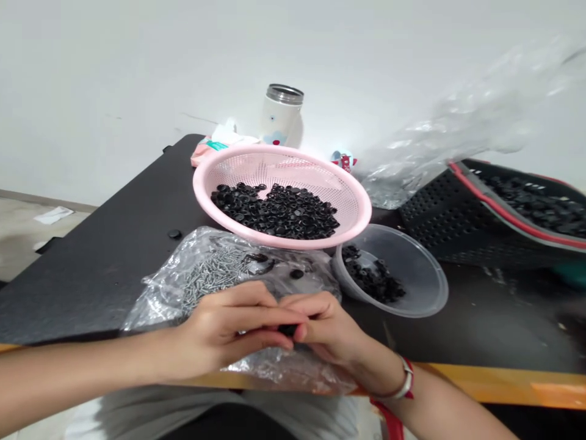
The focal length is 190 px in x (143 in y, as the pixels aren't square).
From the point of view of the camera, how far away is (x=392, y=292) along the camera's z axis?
0.320 m

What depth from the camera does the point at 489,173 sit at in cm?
43.9

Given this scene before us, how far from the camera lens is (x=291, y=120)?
1.278 feet

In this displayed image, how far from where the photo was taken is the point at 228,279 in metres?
0.264

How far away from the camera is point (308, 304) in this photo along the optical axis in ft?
0.616

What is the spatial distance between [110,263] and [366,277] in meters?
0.376

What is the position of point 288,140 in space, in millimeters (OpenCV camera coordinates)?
(-10, -248, 448)

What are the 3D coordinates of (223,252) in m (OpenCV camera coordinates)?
(-0.109, 0.067, 0.293)

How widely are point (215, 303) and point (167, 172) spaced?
35.4 centimetres

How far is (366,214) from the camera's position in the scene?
12.52 inches

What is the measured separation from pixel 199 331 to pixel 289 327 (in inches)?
2.78

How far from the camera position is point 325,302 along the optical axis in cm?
19.6

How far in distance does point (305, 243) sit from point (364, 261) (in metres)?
0.179

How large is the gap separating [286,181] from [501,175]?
0.466 metres

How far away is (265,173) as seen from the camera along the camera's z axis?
46.1 cm

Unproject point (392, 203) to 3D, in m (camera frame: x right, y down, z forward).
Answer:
(0.251, -0.055, 0.507)

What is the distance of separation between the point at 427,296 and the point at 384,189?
0.366 meters

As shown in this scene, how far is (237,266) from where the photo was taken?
28.8 cm
